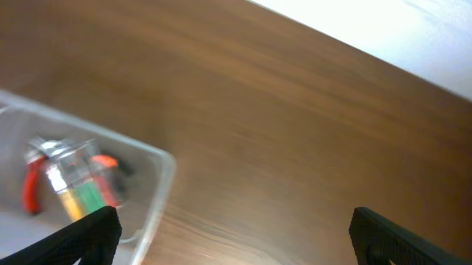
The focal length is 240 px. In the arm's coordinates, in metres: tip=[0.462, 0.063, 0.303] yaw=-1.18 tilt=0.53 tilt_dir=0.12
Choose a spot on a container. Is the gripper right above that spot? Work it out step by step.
Container: pixel (30, 120)
Where the gripper would land: (206, 168)
Offset right in the picture ≈ -0.275 m
Offset up in the picture ≈ 0.075 m
Picture right, in the arm's axes = (cos(yaw), sin(yaw)) = (cos(-1.18), sin(-1.18)) = (0.381, -0.925)
Picture up, in the arm's axes = (-sin(yaw), cos(yaw)) = (0.925, 0.381)
Move = offset right * picture right + offset up * picture up = -0.275 * (0.381, -0.925) + 0.075 * (0.925, 0.381) = (-0.035, 0.283) m
Target = tip + move = (0.462, 0.063) + (-0.035, 0.283) = (0.427, 0.346) m
Length of the move = sqrt((-0.035)^2 + 0.283^2) = 0.285 m
Lined up (within 0.02 m)? 0.285 >= 0.02, so no
